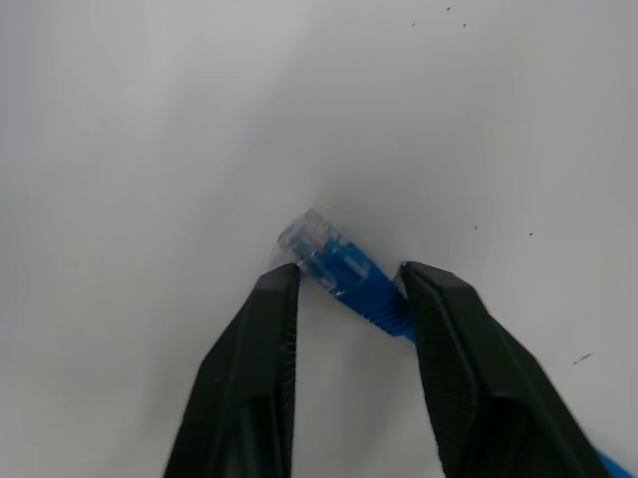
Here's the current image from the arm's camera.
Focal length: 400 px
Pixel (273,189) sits 9.6 cm from the camera.
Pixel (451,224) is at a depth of 10.0 cm.
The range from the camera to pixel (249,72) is 9.0 cm.
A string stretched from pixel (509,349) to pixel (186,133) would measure 8.2 cm.
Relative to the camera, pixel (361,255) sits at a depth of 9.7 cm.
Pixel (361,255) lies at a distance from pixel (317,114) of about 3.6 cm.
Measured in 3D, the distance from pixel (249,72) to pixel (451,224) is 6.2 cm.
